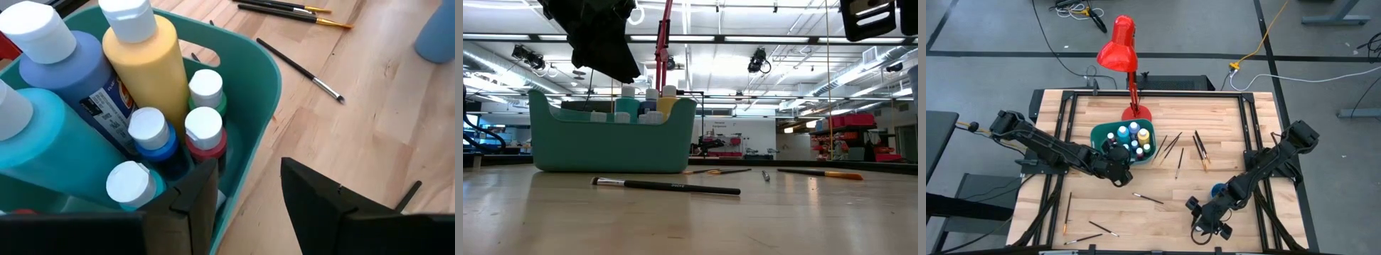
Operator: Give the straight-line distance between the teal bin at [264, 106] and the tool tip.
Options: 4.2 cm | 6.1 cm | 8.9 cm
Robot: 8.9 cm
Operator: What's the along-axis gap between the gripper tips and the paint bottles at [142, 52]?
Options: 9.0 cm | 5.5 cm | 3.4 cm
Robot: 5.5 cm
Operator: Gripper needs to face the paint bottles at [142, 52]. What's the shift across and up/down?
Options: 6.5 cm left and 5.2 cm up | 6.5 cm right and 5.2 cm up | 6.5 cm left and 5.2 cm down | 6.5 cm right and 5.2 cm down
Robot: 6.5 cm left and 5.2 cm up
